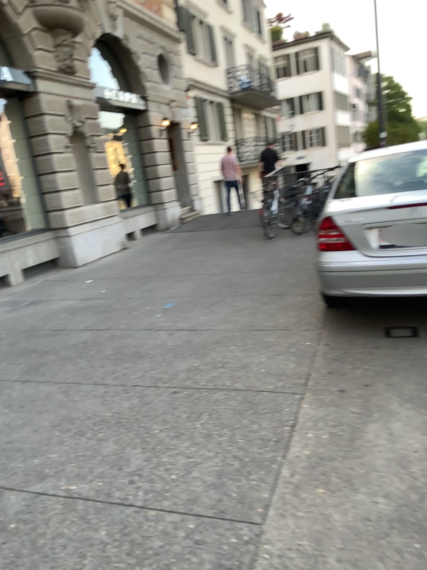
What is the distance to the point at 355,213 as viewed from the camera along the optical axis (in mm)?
3504

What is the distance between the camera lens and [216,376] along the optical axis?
3355 millimetres

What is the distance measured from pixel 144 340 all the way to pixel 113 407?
4.01 feet

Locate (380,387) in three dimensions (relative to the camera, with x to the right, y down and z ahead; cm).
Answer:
(103, 64, 293)

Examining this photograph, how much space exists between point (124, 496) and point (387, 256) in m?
2.41

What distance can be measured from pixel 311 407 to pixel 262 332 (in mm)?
1417

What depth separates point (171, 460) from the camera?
7.95ft

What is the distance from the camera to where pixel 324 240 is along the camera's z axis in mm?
3734

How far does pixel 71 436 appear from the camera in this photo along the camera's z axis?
2.78 metres

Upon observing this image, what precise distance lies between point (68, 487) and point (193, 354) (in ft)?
5.43

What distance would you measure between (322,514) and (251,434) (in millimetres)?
679

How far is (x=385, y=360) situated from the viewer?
331cm

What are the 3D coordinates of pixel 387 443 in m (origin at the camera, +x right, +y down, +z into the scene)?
(0.87, 0.80, 2.37)

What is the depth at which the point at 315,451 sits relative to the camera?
2.35m

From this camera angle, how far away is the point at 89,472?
2422mm

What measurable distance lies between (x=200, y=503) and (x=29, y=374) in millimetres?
2254

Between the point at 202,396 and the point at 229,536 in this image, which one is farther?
the point at 202,396

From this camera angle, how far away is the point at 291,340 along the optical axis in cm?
386

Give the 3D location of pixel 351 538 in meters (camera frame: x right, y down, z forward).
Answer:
(0.52, 0.98, 1.81)
